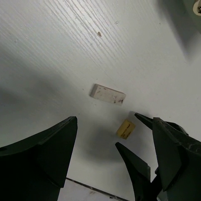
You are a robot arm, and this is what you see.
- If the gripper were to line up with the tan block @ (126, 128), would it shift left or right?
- Right for the tan block @ (126, 128).
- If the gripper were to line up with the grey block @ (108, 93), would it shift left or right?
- Left for the grey block @ (108, 93).
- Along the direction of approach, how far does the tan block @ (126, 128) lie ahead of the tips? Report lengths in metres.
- 0.071 metres from the fingertips.
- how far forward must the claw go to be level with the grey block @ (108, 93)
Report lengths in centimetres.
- 8.7 centimetres from the fingertips.
